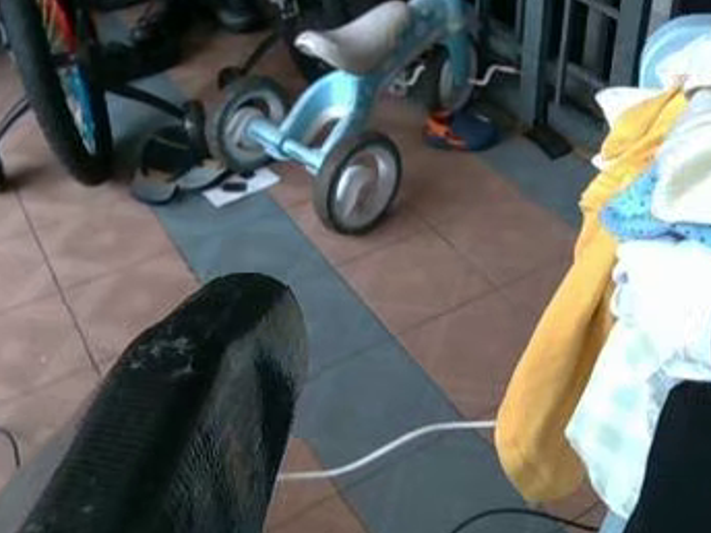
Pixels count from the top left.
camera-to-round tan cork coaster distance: Not found
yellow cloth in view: Yes
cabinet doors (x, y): Not in the image
